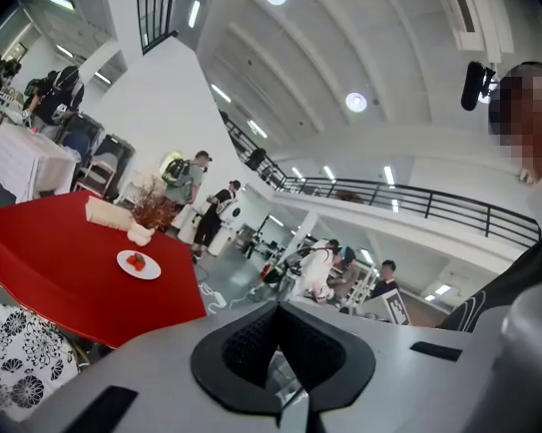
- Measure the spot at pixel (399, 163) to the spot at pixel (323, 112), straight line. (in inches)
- 123.5in
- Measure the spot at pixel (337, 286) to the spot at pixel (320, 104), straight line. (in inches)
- 215.3in
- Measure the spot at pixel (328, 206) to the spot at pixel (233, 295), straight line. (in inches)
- 118.2in
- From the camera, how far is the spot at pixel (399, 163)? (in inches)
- 160.6in
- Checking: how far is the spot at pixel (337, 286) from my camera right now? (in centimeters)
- 233.7cm
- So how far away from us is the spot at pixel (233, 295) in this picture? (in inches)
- 80.6in
